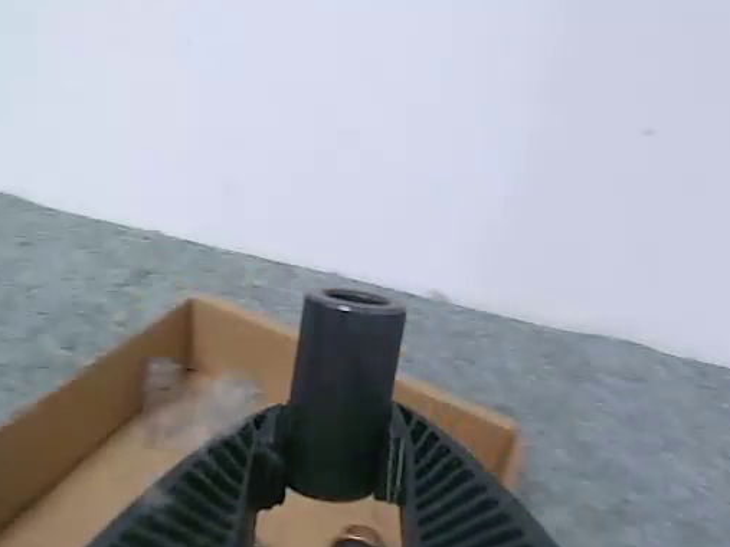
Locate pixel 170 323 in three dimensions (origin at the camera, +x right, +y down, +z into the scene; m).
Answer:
(-0.086, 0.022, 0.289)

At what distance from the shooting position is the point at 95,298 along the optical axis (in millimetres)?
367

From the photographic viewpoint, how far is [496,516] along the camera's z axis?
0.295 ft

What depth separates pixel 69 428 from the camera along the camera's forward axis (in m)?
0.253

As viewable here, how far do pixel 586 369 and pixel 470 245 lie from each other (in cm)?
10.2

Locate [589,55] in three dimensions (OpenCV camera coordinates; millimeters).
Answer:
(116, -113, 338)

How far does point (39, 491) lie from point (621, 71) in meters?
0.331

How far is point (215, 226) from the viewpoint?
42.9 cm

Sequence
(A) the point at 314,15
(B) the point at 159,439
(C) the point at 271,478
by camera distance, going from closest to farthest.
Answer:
1. (C) the point at 271,478
2. (B) the point at 159,439
3. (A) the point at 314,15

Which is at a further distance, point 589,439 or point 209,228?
point 209,228

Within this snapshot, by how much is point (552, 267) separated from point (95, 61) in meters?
0.300

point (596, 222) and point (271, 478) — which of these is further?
point (596, 222)

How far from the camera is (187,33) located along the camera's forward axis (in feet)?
1.218

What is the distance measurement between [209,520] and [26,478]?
0.186 m

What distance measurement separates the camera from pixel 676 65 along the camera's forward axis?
334 millimetres

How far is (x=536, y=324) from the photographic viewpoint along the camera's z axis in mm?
420

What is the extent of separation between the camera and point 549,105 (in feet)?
1.161

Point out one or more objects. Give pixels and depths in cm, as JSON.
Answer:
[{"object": "white wall", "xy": [475, 115], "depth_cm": 36.4}]
